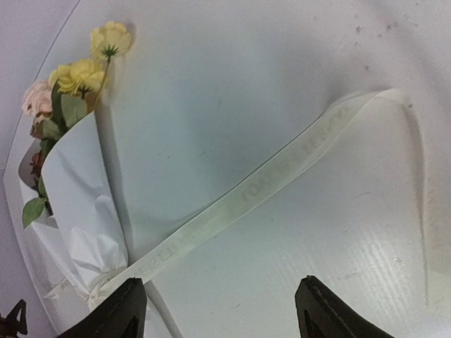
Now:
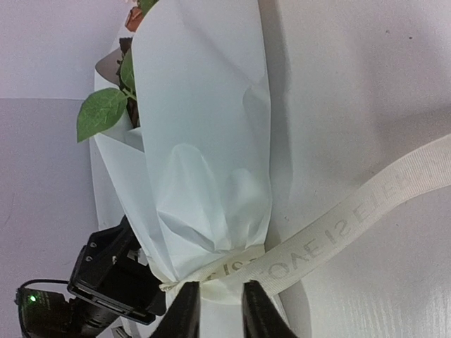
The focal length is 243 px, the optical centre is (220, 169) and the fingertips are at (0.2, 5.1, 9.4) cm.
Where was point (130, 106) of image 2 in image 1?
[46, 204]
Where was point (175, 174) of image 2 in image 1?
[75, 241]
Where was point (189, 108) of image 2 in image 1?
[74, 210]
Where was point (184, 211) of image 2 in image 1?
[82, 257]
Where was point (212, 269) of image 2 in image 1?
[103, 281]
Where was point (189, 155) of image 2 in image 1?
[78, 232]
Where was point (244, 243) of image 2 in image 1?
[115, 267]
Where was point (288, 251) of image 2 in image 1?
[137, 268]
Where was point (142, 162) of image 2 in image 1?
[59, 234]
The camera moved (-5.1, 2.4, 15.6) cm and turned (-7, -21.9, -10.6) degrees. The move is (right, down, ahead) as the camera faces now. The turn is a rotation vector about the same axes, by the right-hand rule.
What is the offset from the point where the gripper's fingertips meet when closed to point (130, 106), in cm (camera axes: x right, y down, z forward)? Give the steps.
Match in image 1: (46, 204)
Lens distortion: too large to triangulate
Depth by eye ≈ 16.2 cm
Right of the camera ≈ -6.4 cm
Down from the camera ≈ -4.5 cm
Offset = (right, down, depth) − fingertips = (-6.4, -4.5, 16.2) − (0.2, 5.1, 9.4) = (-6.6, -9.6, 6.8) cm
Between the fingers? no
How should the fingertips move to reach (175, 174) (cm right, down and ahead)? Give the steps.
Match in image 1: (75, 241)
Lens distortion: too large to triangulate
Depth by eye ≈ 12.5 cm
Right of the camera = (x − centre x) × depth / focal length = (175 − 220) × 12.5 / 243 = -2.3 cm
Down from the camera = (y − centre y) × depth / focal length = (174 − 169) × 12.5 / 243 = 0.3 cm
Offset = (right, down, depth) − fingertips = (-2.3, 0.3, 12.5) − (0.2, 5.1, 9.4) = (-2.5, -4.8, 3.1) cm
Between the fingers? no
